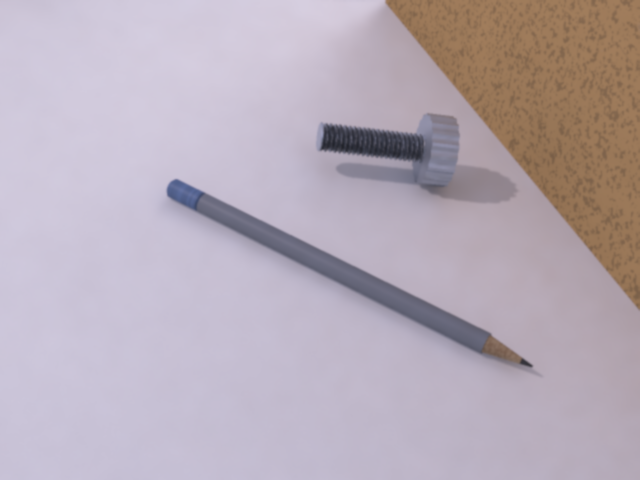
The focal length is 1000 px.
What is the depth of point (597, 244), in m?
0.38
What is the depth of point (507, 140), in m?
0.45
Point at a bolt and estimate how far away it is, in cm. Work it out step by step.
Position in the image: (419, 147)
Edge pixels: (317, 135), (457, 153)
Size in the image = sqrt((457 - 317)^2 + (153 - 135)^2) = 141 px
Physical size ≈ 5.5 cm
Distance from the camera = focal length * physical size / size in the image = 1000 * 5.5 / 141 = 39.0 cm
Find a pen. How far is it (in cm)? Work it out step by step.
Position in the image: (342, 272)
Edge pixels: (168, 184), (532, 366)
Size in the image = sqrt((532 - 168)^2 + (366 - 184)^2) = 407 px
Physical size ≈ 14.3 cm
Distance from the camera = focal length * physical size / size in the image = 1000 * 14.3 / 407 = 35.1 cm
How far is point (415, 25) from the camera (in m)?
0.53
